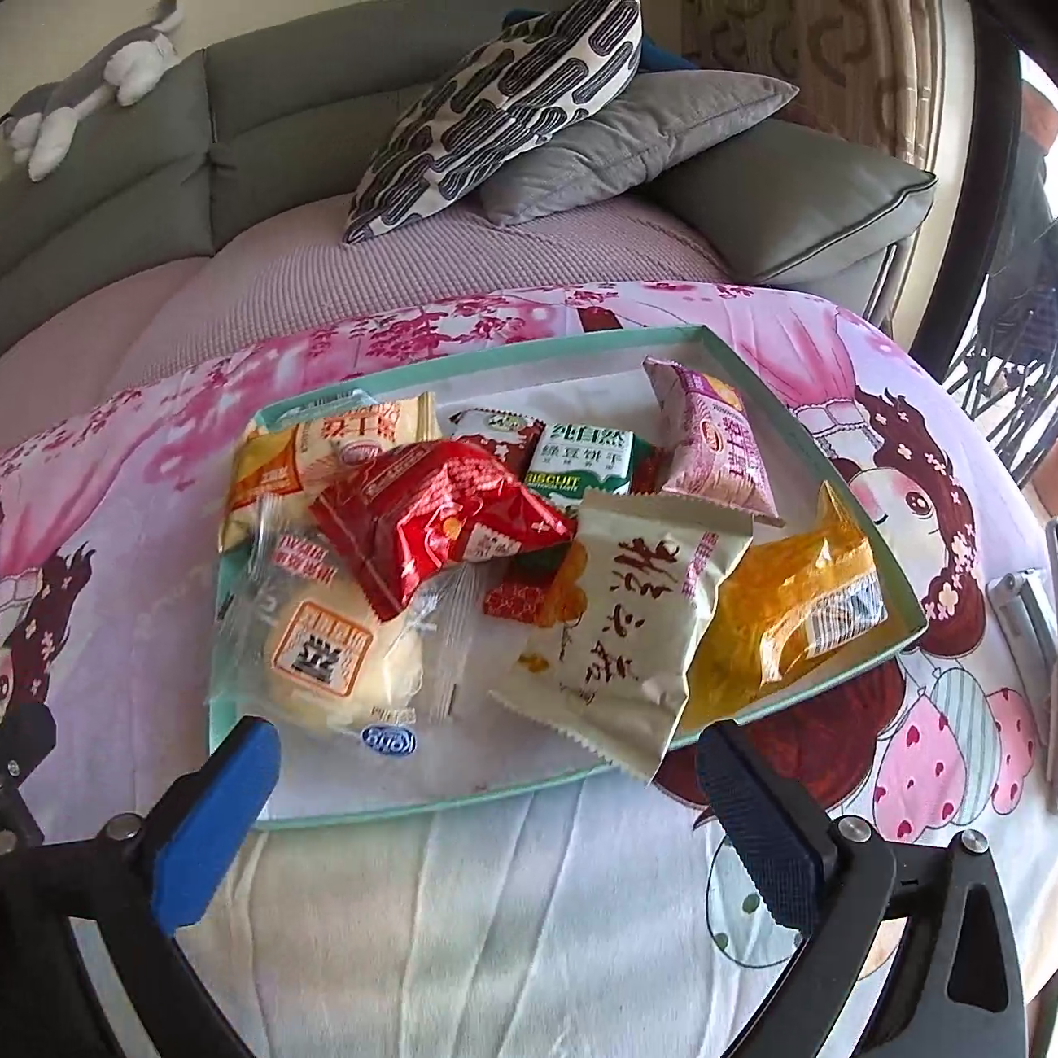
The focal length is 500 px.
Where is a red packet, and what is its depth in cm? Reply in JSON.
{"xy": [443, 522], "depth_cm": 15.5}
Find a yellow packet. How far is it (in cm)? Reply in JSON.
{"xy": [793, 619], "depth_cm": 14.6}
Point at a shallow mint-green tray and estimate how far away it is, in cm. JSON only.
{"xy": [795, 480], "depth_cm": 22.2}
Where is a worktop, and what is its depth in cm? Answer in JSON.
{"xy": [554, 895], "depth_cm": 14.8}
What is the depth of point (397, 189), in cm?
41.6
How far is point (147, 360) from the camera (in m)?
0.428
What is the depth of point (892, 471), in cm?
23.0
